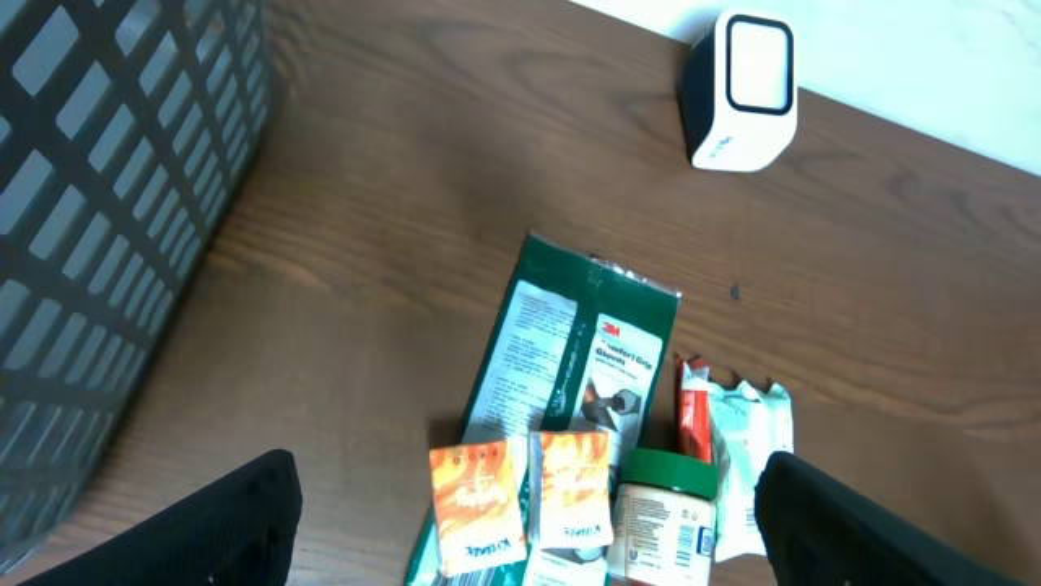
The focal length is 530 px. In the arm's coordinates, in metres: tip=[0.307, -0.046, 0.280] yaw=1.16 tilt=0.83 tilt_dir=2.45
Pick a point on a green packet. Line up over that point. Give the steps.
Green packet: pixel (573, 360)
Going straight down, the gripper lands at: (398, 478)
Gap right in the picture ~ 0.123 m
Gap up in the picture ~ 0.088 m
Picture right, in the arm's axes = (cos(yaw), sin(yaw)) = (cos(1.16), sin(1.16)) = (0.399, 0.917)
Picture up, in the arm's axes = (-sin(yaw), cos(yaw)) = (-0.917, 0.399)
Move = gap right * picture right + gap up * picture up = 0.123 * (0.399, 0.917) + 0.088 * (-0.917, 0.399) = (-0.032, 0.148) m
New position = tip + move = (0.307, -0.046) + (-0.032, 0.148) = (0.275, 0.102) m
Distance to move = sqrt((-0.032)**2 + 0.148**2) = 0.151 m
Lined up to begin with (within 0.02 m)? 0.151 >= 0.02, so no
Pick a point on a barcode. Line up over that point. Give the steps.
Barcode: pixel (685, 544)
Going straight down, the gripper lands at: (398, 478)
Gap right in the picture ~ 0.175 m
Gap up in the picture ~ -0.038 m
Picture right, in the arm's axes = (cos(yaw), sin(yaw)) = (cos(1.16), sin(1.16)) = (0.399, 0.917)
Picture up, in the arm's axes = (-sin(yaw), cos(yaw)) = (-0.917, 0.399)
Move = gap right * picture right + gap up * picture up = 0.175 * (0.399, 0.917) + (-0.038) * (-0.917, 0.399) = (0.105, 0.145) m
New position = tip + move = (0.307, -0.046) + (0.105, 0.145) = (0.412, 0.099) m
Distance to move = sqrt(0.105**2 + 0.145**2) = 0.179 m
Lined up to begin with (within 0.02 m)? 0.179 >= 0.02, so no
